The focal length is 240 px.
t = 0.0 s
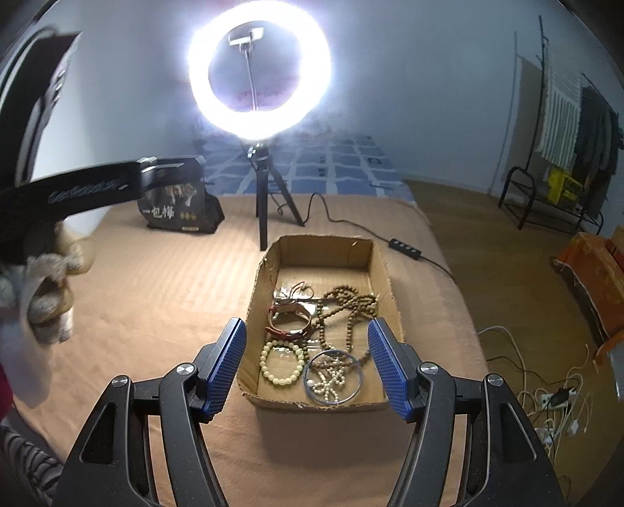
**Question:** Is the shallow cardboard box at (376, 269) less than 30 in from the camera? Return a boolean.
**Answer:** true

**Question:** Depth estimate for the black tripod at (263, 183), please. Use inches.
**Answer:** Close to 17.1 in.

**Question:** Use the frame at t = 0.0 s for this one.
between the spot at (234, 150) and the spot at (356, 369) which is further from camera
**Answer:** The spot at (234, 150) is farther.

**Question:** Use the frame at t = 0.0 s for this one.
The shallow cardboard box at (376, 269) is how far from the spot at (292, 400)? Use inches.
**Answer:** 8.9 in

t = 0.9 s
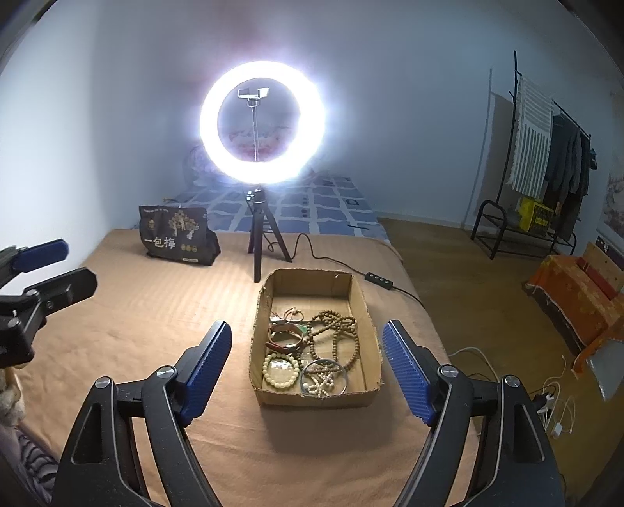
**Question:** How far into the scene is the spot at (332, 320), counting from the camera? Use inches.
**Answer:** 16.8 in or so.

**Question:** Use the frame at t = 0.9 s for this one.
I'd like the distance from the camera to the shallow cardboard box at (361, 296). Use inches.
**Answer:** It's roughly 16.3 in from the lens.

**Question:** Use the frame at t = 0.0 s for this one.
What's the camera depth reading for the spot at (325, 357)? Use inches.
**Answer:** Close to 11.1 in.

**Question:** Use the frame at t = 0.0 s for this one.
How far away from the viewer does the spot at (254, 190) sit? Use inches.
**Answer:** The camera is 27.9 in from the spot at (254, 190).

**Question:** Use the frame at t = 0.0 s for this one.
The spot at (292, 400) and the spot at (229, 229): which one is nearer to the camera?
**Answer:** Looks like the spot at (292, 400).

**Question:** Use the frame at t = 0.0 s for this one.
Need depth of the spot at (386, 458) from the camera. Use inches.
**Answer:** I'd estimate 7.4 in.

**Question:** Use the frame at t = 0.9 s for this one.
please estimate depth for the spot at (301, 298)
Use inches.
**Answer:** I'd say 19.0 in.

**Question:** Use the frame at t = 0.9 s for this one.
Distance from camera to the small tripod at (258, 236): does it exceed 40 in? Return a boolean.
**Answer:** false

